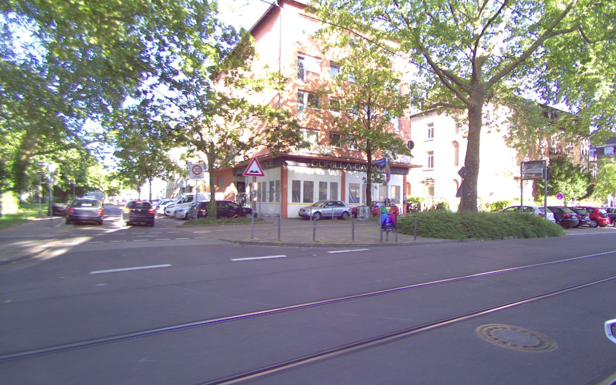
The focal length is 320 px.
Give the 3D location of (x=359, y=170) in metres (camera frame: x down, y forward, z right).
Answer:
(-1.83, 28.19, 4.52)

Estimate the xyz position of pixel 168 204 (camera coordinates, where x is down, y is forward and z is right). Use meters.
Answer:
(0.91, 25.85, -11.21)

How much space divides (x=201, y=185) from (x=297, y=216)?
25.9m

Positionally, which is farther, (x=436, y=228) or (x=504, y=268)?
(x=436, y=228)

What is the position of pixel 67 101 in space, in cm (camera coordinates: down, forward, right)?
(-547, 2029, -1508)

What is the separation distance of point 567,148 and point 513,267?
179 ft

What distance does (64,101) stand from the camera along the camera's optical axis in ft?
63.6

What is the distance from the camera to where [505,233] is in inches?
568

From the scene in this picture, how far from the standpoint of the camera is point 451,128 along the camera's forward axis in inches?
1543

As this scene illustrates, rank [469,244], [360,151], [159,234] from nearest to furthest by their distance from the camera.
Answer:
[469,244]
[159,234]
[360,151]

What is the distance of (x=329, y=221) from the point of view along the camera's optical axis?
66.6 ft

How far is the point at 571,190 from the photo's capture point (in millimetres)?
39079

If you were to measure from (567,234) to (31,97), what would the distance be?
28.5 m

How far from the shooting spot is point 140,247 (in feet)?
32.1

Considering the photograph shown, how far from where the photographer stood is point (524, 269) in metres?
7.33

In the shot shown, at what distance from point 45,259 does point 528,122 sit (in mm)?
25015

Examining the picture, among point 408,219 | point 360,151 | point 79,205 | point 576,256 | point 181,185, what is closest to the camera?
point 576,256

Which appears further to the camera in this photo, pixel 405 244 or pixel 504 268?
pixel 405 244

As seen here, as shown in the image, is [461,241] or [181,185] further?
[181,185]

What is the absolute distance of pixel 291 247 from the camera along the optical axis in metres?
10.2

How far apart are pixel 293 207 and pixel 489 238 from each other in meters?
14.5

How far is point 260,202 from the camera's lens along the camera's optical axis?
27.9 metres

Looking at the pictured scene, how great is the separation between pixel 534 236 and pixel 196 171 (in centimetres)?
1719
